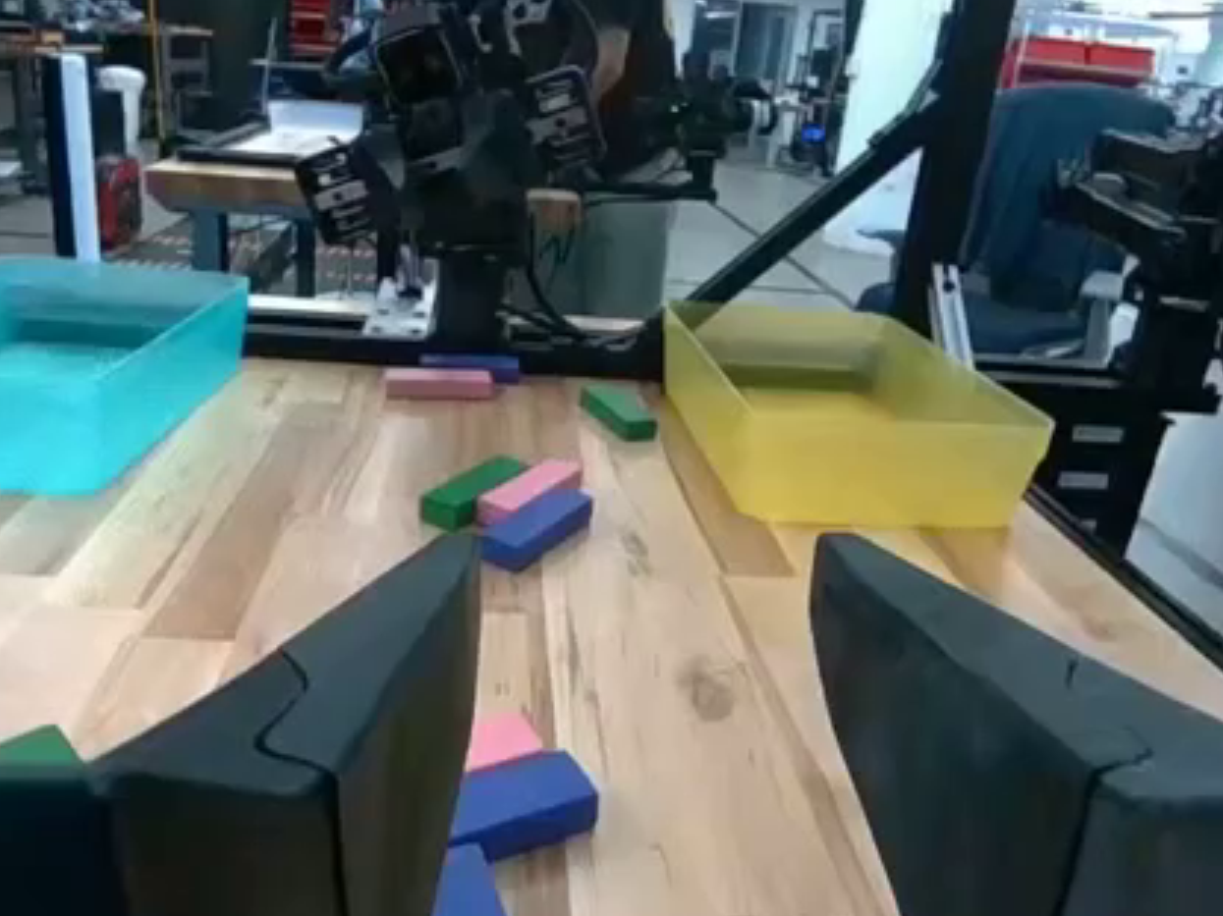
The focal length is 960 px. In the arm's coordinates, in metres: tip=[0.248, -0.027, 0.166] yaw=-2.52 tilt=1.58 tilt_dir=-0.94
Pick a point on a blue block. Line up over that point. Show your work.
Blue block: at (528, 799)
Where the gripper would land: below the picture
Offset right in the picture ~ -0.013 m
Offset up in the picture ~ 0.153 m
Picture right, in the arm's axes = (cos(yaw), sin(yaw)) = (cos(-2.52), sin(-2.52)) = (-0.813, -0.582)
Picture up, in the arm's axes = (-sin(yaw), cos(yaw)) = (0.582, -0.813)
Move = offset right * picture right + offset up * picture up = -0.013 * (-0.813, -0.582) + 0.153 * (0.582, -0.813) = (0.100, -0.117) m
Goal = tip + move = (0.248, -0.027) + (0.100, -0.117) = (0.348, -0.144) m
Length of the move = sqrt(0.100**2 + (-0.117)**2) = 0.154 m
Lined up before moving (within 0.02 m)? 0.154 >= 0.02, so no
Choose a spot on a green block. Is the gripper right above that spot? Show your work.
Green block: at (443, 499)
Where the gripper would land: below the picture
Offset right in the picture ~ -0.069 m
Offset up in the picture ~ 0.368 m
Picture right, in the arm's axes = (cos(yaw), sin(yaw)) = (cos(-2.52), sin(-2.52)) = (-0.813, -0.582)
Picture up, in the arm's axes = (-sin(yaw), cos(yaw)) = (0.582, -0.813)
Move = offset right * picture right + offset up * picture up = -0.069 * (-0.813, -0.582) + 0.368 * (0.582, -0.813) = (0.270, -0.259) m
Goal = tip + move = (0.248, -0.027) + (0.270, -0.259) = (0.518, -0.286) m
Length of the move = sqrt(0.270**2 + (-0.259)**2) = 0.374 m
Lined up (within 0.02 m)? 0.374 >= 0.02, so no
